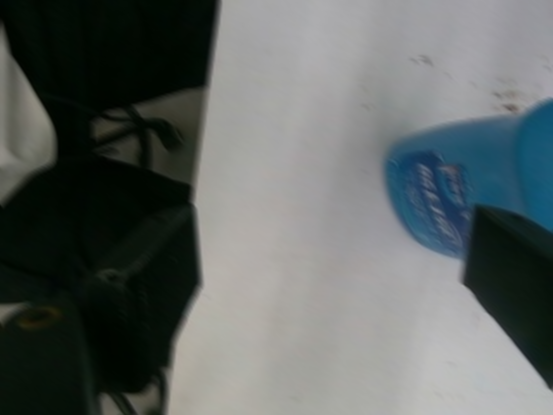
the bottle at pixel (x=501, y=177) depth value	0.145 meters
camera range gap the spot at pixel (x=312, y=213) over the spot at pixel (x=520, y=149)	0.155 meters
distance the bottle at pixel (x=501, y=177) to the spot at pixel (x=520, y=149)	0.013 meters
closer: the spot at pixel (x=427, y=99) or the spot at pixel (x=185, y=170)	the spot at pixel (x=427, y=99)
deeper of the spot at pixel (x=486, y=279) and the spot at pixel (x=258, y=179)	the spot at pixel (x=258, y=179)
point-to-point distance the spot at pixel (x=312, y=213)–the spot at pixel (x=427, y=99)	0.128 meters
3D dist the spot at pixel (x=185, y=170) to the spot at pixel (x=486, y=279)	0.904 meters
